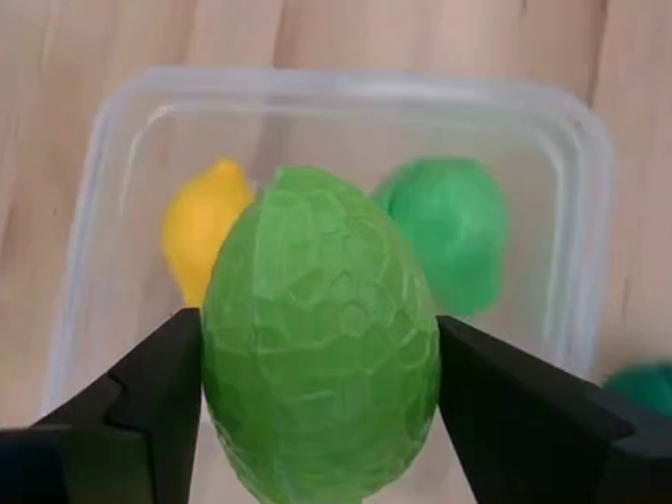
the depth at the spot at (303, 393)? I need it in centimetres. Answer: 8.4 cm, roughly.
the depth at the light green fruit @ (319, 338)? I need it in centimetres. Answer: 8.4 cm, roughly.
the depth at the spot at (661, 44)? I need it in centimetres. Answer: 21.6 cm, roughly.
the depth at the spot at (391, 468)? I need it in centimetres. Answer: 9.5 cm, roughly.
the depth at the spot at (47, 195)? I need it in centimetres. Answer: 25.6 cm, roughly.
the depth at the spot at (316, 412)? I need it in centimetres. Answer: 8.5 cm, roughly.
